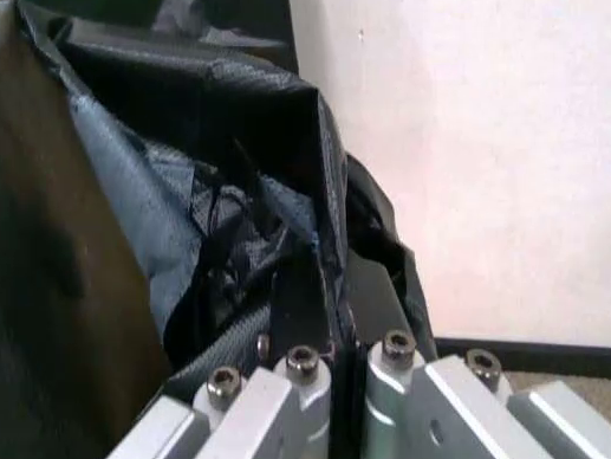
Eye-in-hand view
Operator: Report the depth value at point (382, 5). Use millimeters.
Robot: 396mm.
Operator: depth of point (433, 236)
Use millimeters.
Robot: 535mm.
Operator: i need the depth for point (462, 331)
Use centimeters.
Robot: 62.4cm.
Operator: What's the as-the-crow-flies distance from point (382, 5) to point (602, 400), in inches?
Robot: 22.0in.
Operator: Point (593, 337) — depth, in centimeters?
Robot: 59.1cm.
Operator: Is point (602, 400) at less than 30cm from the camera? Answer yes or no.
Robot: No.
